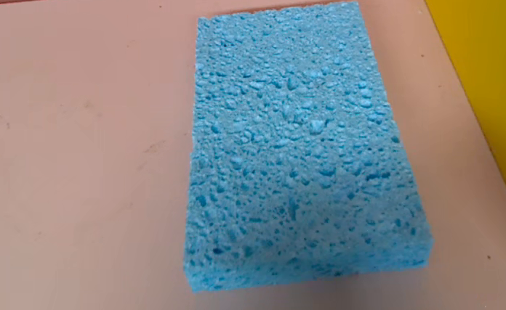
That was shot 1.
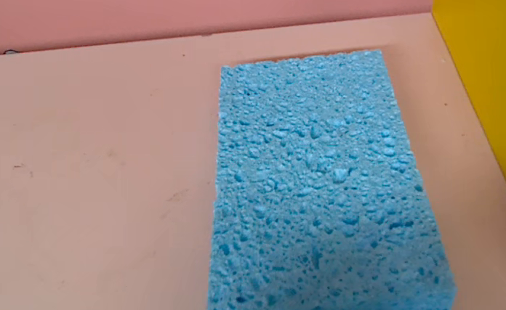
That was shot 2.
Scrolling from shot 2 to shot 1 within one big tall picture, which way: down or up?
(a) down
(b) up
a
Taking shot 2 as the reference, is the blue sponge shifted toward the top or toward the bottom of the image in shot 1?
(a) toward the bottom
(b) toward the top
b
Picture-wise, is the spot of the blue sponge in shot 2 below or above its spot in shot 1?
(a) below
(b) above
a
